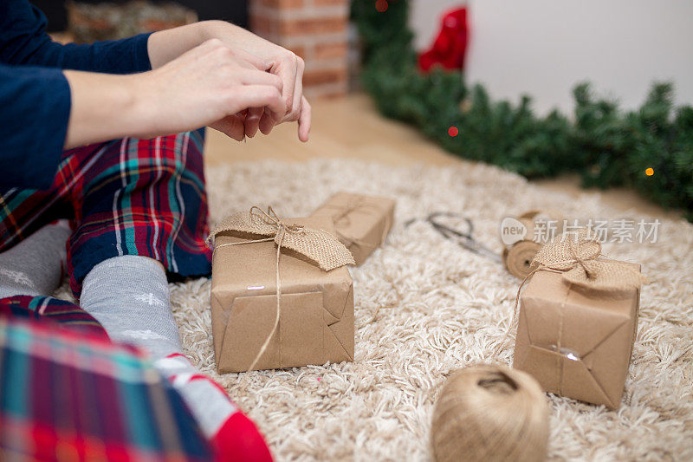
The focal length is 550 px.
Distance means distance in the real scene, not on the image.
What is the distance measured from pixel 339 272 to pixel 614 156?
1.08 metres

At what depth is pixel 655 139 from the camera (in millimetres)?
1330

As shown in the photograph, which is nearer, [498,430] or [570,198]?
[498,430]

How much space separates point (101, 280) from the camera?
0.80m

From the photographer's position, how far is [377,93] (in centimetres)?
216

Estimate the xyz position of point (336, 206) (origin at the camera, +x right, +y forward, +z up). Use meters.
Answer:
(-0.02, 1.07, 0.05)

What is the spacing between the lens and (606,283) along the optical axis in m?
0.67

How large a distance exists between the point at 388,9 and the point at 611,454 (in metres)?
2.11

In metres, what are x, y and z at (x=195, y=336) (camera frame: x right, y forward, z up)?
(-0.23, 0.83, -0.16)

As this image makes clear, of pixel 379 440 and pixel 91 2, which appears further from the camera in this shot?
pixel 91 2

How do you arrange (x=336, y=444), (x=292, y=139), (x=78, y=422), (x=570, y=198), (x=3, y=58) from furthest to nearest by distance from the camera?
(x=292, y=139) > (x=570, y=198) > (x=3, y=58) > (x=336, y=444) > (x=78, y=422)

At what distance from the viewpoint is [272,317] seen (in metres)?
0.72

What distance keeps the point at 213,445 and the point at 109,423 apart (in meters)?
0.12

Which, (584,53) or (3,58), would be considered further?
(584,53)

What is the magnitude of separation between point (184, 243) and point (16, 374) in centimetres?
53

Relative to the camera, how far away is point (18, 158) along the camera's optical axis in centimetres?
56

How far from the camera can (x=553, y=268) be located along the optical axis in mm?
729

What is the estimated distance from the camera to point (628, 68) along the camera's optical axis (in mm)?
1567

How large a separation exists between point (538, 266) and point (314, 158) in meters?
1.07

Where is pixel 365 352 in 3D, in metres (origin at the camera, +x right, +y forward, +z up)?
(0.03, 0.80, -0.18)

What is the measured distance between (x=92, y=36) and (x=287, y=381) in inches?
70.0

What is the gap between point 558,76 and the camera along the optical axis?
1.73 metres

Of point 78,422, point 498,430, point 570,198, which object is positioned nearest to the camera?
point 78,422
